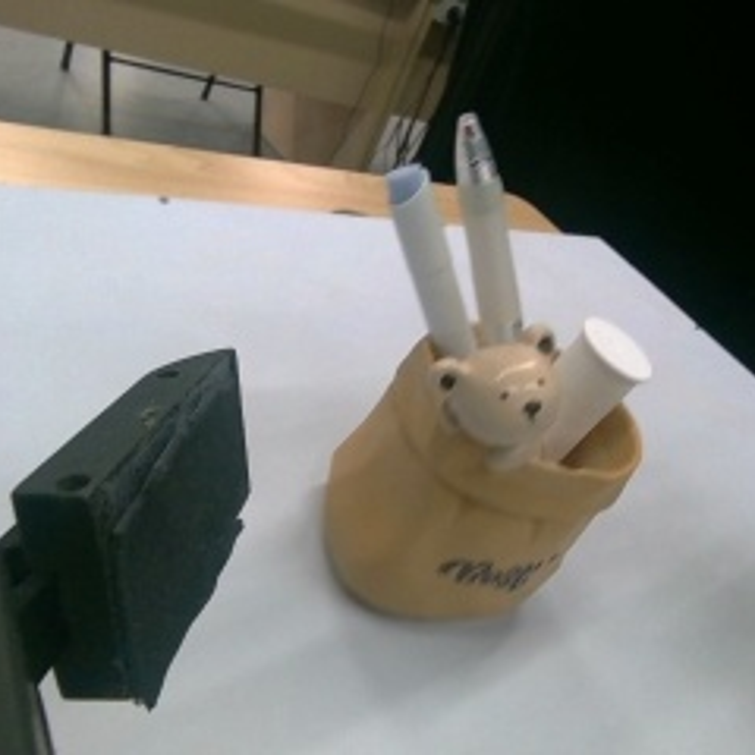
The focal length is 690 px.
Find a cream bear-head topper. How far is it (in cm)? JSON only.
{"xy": [495, 385], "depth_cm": 16.6}
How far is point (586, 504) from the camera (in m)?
0.200
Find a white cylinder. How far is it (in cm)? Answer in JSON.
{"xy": [602, 366], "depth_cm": 20.4}
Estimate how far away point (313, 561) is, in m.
0.224
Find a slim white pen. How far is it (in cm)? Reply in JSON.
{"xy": [419, 231], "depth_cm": 18.2}
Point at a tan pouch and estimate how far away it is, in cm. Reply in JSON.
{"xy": [454, 533], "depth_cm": 19.5}
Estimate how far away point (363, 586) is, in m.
0.211
